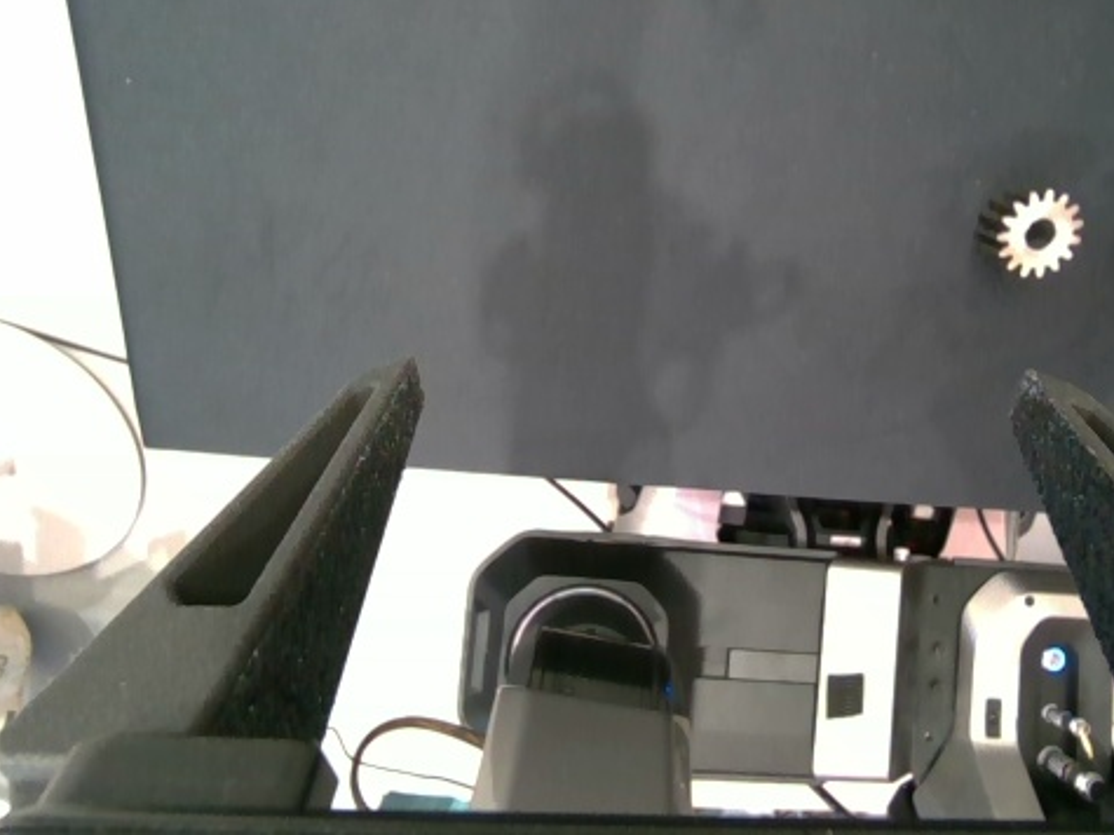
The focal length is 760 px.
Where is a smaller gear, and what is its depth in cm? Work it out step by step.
Position in the image: (1026, 223)
Opposite edges: (984, 245), (1079, 226)
Size in pixels = √((1079 − 984)² + (245 − 226)²) = 97 px
Actual size ≈ 4.4 cm
Depth = focal length × actual size / size in pixels = 760 × 4.4 / 97 = 34.5 cm
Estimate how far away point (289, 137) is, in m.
0.355
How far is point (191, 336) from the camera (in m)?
0.389
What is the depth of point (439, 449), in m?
0.420
